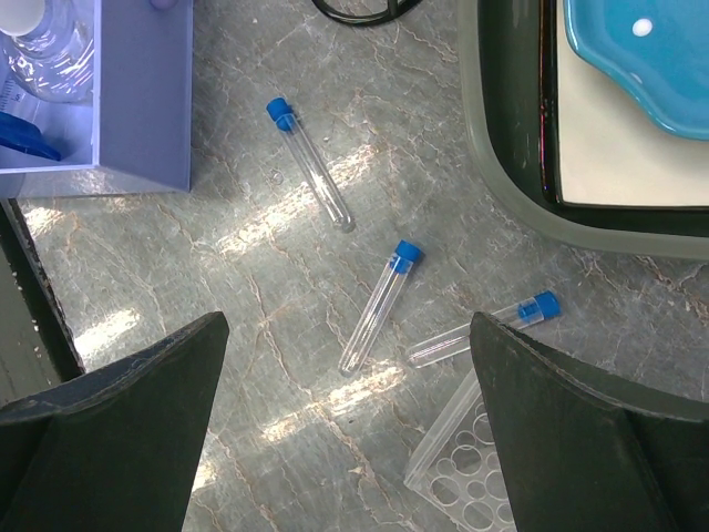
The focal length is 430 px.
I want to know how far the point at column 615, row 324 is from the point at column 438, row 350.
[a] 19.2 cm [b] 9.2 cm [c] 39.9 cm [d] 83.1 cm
b

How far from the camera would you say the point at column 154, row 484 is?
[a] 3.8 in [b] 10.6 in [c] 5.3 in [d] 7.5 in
a

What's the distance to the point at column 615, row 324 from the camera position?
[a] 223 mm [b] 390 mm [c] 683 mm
a

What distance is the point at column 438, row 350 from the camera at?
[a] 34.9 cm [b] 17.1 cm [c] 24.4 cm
c

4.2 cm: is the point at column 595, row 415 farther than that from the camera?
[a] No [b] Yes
b

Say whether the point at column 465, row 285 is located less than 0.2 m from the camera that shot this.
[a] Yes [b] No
b

